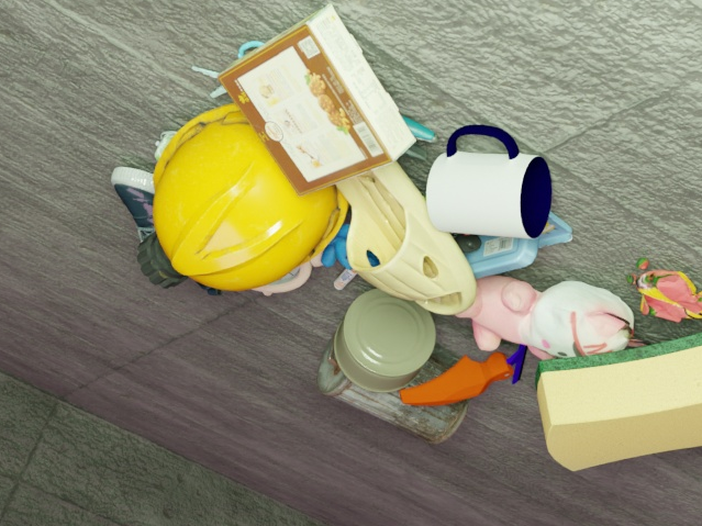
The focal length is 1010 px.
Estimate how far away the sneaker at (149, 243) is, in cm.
134.5
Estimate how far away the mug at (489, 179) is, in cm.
96.4
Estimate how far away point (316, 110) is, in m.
0.904
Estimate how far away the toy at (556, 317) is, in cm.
116.5
